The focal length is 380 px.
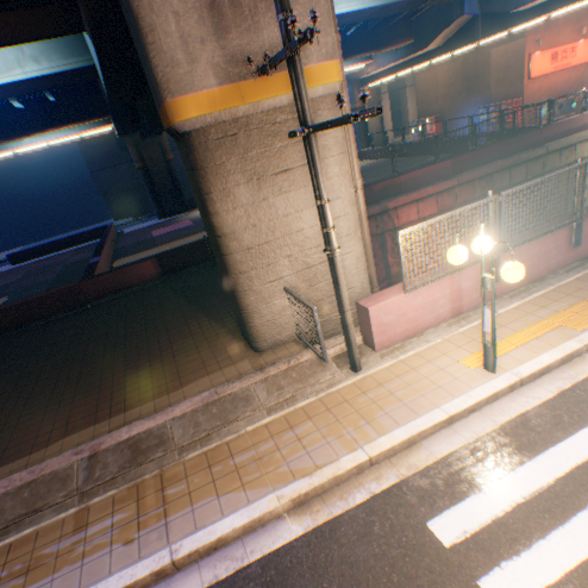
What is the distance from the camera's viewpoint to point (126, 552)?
4589 millimetres

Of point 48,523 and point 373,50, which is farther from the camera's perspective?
point 373,50

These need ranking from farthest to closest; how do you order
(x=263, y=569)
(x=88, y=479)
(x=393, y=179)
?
1. (x=393, y=179)
2. (x=88, y=479)
3. (x=263, y=569)

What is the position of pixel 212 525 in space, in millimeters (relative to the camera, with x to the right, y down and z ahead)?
(-1064, 3013, 4683)

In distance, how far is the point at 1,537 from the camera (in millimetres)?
5277

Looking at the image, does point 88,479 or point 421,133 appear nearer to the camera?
point 88,479

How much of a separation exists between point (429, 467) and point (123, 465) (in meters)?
4.77

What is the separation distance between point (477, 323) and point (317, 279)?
10.9 ft

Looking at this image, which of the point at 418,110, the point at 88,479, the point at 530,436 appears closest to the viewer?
the point at 530,436

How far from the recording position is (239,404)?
6730 millimetres

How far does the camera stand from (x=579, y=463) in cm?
459

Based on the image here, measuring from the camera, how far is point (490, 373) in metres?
6.16

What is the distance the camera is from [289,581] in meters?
4.03

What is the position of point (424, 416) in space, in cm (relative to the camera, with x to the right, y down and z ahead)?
(195, 185, 562)

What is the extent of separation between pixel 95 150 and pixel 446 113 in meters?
35.8

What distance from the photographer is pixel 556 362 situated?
6145 mm

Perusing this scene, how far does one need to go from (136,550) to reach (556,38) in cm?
3991

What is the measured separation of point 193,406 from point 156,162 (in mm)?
31980

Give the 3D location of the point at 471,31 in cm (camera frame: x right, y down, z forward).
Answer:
(1166, -1712, 2692)

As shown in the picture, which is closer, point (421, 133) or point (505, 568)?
point (505, 568)

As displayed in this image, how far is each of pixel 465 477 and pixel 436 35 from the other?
1232 inches

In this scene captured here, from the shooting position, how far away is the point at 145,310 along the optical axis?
12.8 meters

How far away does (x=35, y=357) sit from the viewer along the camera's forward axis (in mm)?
11239
